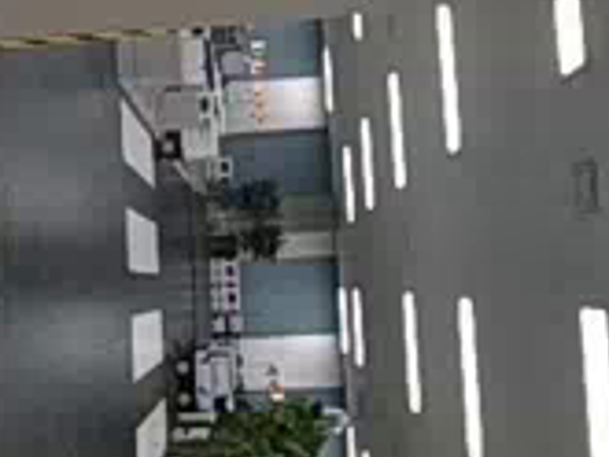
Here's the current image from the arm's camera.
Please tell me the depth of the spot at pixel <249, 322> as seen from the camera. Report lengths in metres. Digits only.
10.46
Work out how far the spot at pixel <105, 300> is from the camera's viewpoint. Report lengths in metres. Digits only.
5.49
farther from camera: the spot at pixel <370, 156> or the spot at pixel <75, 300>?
spot at pixel <370, 156>
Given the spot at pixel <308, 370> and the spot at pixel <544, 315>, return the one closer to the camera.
spot at pixel <544, 315>
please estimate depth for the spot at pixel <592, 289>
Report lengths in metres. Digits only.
4.19
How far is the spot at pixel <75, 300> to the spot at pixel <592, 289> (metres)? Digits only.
2.78
